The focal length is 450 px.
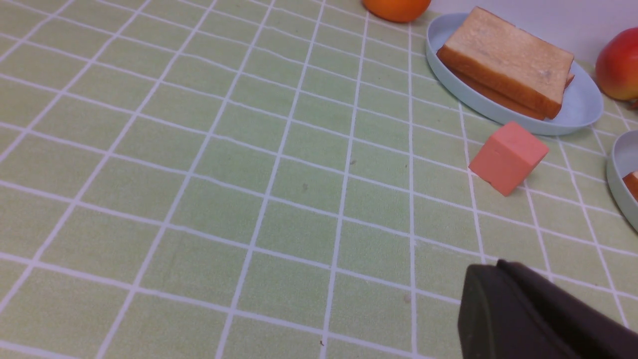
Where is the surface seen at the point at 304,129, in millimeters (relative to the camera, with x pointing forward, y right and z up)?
(333, -13, 41)

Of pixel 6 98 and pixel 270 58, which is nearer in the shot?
pixel 6 98

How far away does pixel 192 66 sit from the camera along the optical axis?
0.34 m

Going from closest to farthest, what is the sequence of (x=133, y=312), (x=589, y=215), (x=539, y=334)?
(x=539, y=334)
(x=133, y=312)
(x=589, y=215)

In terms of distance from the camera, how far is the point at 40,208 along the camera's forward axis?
0.784 feet

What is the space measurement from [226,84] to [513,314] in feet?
0.96

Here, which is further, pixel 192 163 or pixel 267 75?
pixel 267 75

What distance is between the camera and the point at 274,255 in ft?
0.85

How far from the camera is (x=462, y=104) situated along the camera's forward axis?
406 mm

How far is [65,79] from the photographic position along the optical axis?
12.05 inches

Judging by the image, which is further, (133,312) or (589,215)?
(589,215)

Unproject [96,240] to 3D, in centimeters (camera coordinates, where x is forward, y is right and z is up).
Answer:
(23.5, -11.7, -2.9)

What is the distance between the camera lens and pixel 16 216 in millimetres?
232

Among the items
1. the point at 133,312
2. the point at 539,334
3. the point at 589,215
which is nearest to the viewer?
the point at 539,334

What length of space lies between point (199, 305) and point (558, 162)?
327 millimetres

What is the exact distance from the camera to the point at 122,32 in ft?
1.14

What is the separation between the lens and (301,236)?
0.27m

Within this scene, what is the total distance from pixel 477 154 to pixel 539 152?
0.04 m

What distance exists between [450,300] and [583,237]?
148 millimetres

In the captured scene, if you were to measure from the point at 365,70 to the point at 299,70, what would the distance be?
64 mm

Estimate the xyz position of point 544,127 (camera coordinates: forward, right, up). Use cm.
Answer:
(38.8, 19.1, 5.0)

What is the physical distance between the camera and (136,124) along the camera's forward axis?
294mm

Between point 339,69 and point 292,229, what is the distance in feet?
0.59
